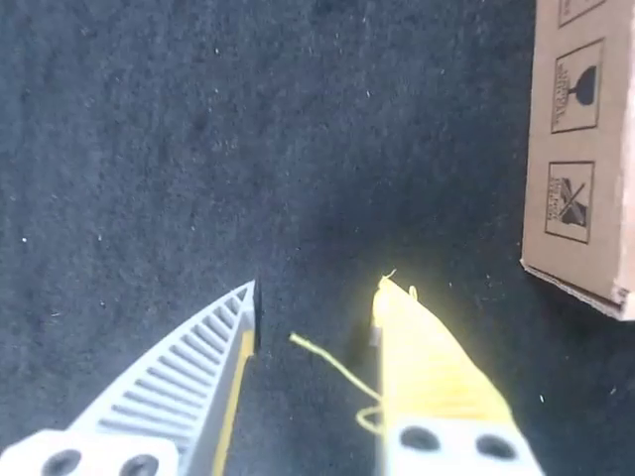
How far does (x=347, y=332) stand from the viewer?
16.4cm

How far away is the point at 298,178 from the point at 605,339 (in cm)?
12.7

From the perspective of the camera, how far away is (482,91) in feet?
0.50

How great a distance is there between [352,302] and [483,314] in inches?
1.87

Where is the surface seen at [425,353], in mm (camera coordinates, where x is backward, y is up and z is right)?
(-100, -27, 26)

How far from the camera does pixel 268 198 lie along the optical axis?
0.518ft

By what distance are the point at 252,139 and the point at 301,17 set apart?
0.141 ft

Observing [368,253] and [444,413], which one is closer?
[444,413]

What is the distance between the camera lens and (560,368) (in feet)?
0.55

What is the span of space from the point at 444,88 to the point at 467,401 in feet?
0.35

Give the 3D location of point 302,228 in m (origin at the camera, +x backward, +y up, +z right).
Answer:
(-0.159, 0.001, -0.001)

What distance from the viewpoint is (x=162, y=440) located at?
2.94 inches

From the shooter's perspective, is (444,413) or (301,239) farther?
(301,239)

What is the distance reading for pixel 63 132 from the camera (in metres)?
0.15

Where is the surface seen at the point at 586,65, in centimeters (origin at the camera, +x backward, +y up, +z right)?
(-12.1, 4.4, 7.5)

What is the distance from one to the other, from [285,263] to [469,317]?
70 mm

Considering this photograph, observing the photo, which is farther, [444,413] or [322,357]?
[322,357]

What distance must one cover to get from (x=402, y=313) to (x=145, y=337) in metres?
0.10

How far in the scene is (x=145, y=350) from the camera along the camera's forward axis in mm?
165

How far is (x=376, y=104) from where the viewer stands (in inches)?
6.06

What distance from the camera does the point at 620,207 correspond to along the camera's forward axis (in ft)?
0.36
